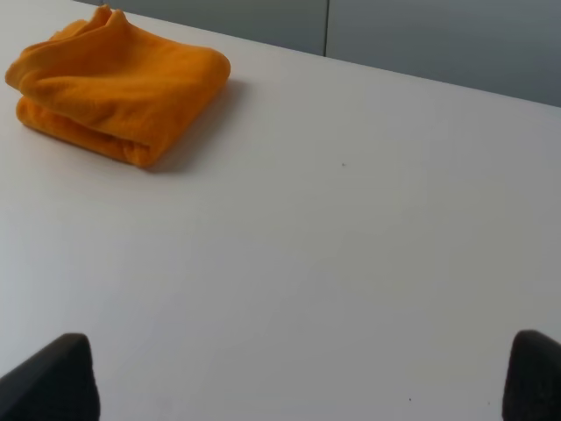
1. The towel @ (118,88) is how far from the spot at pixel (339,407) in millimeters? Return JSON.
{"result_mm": 349}
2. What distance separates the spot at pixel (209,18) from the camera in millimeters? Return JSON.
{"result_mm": 842}
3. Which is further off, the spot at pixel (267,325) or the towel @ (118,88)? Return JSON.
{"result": "towel @ (118,88)"}
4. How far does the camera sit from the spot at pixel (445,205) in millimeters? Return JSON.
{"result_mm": 508}
